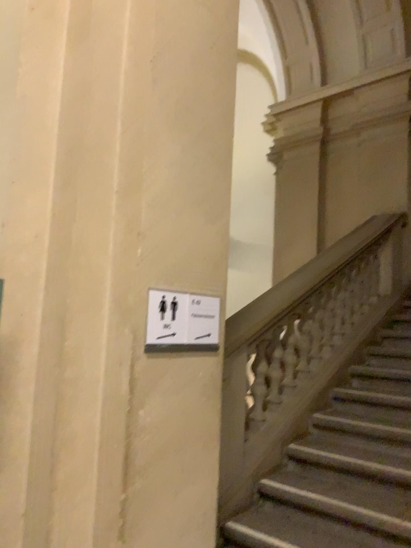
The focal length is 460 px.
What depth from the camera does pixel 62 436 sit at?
1.61 metres

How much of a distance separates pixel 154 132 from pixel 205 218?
42 centimetres

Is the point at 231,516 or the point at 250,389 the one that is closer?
the point at 231,516

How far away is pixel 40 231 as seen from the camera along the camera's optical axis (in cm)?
177

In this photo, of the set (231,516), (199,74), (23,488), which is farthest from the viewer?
(231,516)

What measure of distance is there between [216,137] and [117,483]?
4.87 ft

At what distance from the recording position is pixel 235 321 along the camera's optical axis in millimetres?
2994

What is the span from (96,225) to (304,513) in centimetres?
204

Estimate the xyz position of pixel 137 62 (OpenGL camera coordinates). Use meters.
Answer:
(-0.28, 0.84, -1.84)

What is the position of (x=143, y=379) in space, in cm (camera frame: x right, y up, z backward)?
(-23, -40, -171)

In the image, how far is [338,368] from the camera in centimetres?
373

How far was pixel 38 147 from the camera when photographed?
1.77 m

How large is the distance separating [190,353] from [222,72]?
1.30 m

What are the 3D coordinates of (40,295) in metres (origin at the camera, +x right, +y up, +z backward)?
(-0.64, -0.09, -1.76)

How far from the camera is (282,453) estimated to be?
3.02 m

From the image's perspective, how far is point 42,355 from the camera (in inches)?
67.3

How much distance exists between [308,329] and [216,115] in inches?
84.5

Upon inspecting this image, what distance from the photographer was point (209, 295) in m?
2.01

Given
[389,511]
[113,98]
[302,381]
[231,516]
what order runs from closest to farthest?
[113,98]
[389,511]
[231,516]
[302,381]

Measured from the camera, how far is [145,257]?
68.7 inches

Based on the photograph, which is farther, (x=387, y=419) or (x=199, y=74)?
(x=387, y=419)

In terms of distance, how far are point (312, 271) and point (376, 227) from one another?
116 centimetres

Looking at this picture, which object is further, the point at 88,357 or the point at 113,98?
the point at 113,98
